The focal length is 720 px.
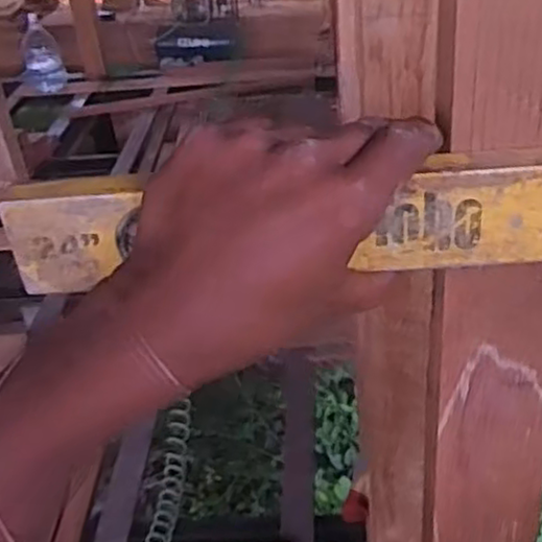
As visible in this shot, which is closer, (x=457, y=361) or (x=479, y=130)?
(x=479, y=130)

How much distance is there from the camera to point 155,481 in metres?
2.188

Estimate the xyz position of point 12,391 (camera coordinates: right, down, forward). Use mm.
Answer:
(-104, 48, 303)

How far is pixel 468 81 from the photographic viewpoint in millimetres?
301

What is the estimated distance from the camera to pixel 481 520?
460 millimetres

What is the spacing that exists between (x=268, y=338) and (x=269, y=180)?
6.4cm

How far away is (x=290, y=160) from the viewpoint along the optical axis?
0.271 metres

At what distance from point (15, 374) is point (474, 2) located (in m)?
0.240

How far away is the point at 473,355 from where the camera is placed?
384mm

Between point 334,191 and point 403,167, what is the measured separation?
0.036 m

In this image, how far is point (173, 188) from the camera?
0.955ft

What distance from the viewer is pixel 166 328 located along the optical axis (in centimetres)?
28.1

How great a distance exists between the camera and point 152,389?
0.284 meters

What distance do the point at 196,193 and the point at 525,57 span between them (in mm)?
148

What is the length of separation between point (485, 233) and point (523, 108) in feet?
0.188

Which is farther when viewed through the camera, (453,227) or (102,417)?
(453,227)

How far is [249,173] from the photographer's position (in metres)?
0.277

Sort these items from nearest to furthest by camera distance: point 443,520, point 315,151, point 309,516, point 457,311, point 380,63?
point 315,151
point 457,311
point 443,520
point 380,63
point 309,516

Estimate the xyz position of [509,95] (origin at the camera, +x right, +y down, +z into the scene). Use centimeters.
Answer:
(10.3, -7.6, 30.4)

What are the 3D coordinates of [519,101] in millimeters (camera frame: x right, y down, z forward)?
(108, -74, 305)

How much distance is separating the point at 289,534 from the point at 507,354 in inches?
67.94

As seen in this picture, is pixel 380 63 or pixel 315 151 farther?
pixel 380 63

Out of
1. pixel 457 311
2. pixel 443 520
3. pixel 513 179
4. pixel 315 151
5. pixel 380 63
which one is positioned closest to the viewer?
pixel 315 151
